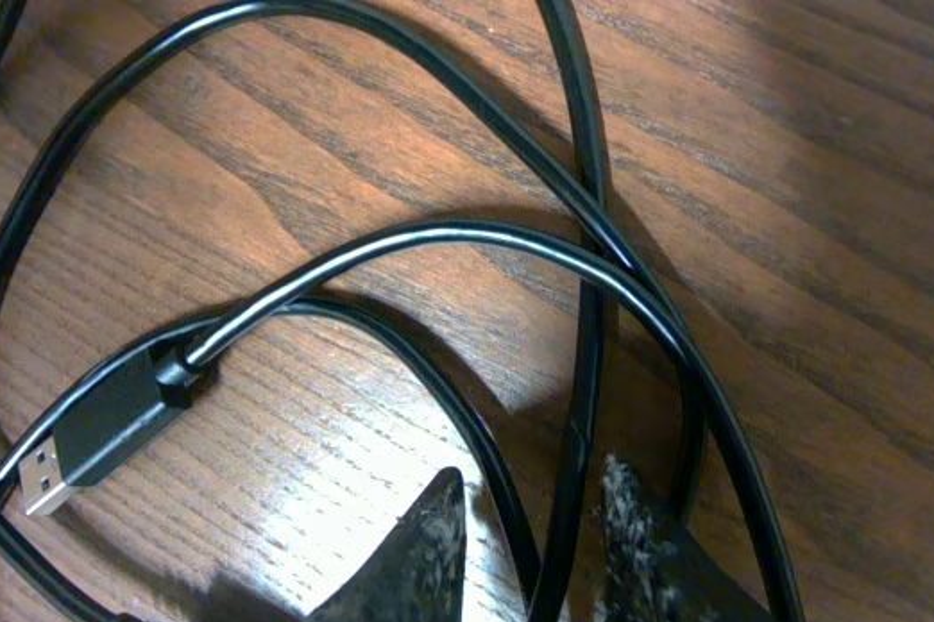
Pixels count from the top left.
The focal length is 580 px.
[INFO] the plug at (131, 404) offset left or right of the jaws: left 3.0 inches
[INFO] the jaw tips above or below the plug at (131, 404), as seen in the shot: below
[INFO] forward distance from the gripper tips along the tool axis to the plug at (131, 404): 0.9 inches
